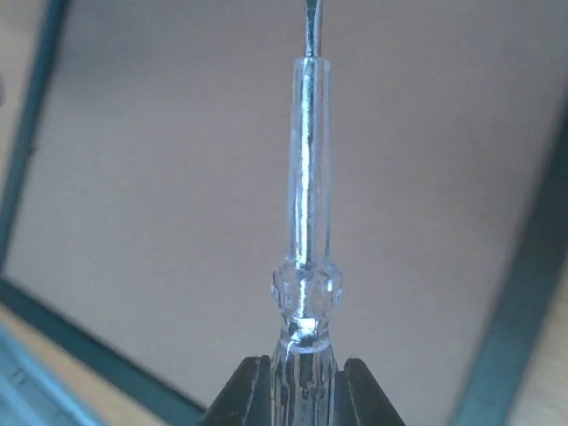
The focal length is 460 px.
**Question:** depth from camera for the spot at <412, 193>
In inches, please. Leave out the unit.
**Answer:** 7.7

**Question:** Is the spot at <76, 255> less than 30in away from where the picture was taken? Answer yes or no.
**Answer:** yes

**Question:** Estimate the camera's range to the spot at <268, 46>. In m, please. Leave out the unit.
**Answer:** 0.235

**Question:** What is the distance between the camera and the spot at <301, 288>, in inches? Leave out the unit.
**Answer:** 3.5

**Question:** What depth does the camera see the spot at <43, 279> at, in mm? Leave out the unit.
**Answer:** 324

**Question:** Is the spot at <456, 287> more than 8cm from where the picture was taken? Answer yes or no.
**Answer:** yes

